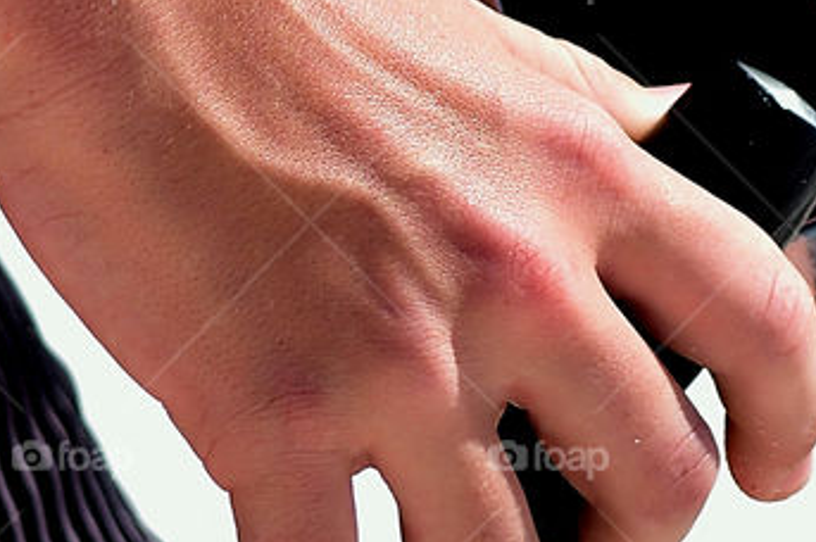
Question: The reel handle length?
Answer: ~7.6 centimeters.

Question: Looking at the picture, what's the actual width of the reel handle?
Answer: ~2.5 centimeters.

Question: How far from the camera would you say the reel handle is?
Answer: ~73.3 centimeters.

